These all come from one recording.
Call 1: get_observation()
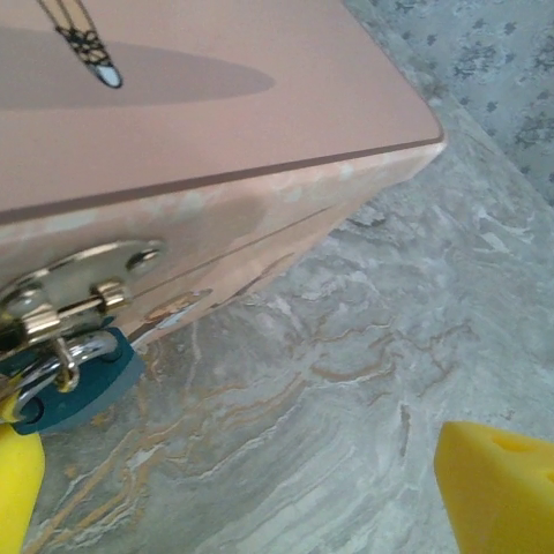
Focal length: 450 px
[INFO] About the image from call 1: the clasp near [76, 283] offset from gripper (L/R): left: 22 millimeters
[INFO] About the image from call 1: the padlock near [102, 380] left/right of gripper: left
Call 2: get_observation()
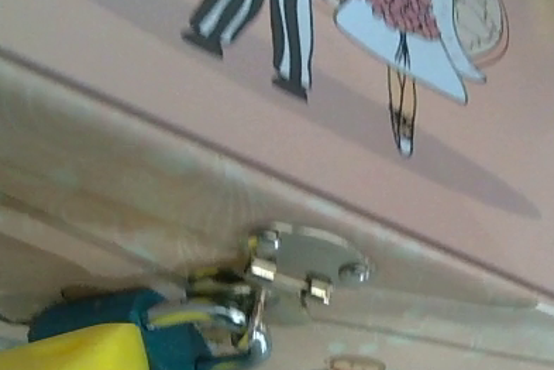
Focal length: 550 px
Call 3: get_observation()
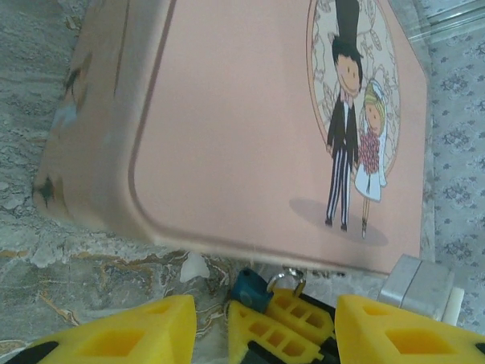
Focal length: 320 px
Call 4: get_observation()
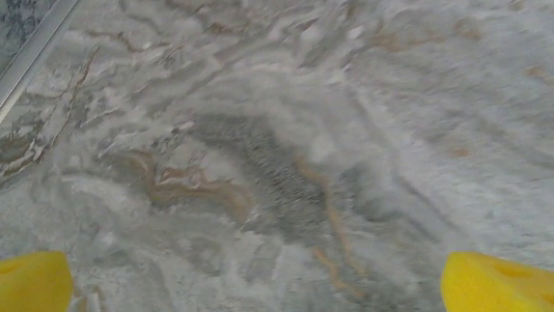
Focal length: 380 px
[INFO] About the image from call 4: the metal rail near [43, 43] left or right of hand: left
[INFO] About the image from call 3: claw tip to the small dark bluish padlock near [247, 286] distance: 81 millimeters
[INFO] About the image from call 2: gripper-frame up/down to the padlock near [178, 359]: down: 7 millimeters
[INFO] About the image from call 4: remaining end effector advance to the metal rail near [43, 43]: 168 millimeters
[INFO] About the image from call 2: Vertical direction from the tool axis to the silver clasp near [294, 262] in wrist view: up
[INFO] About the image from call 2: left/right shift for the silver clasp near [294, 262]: left: 12 millimeters
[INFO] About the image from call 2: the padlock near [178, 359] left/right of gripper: left
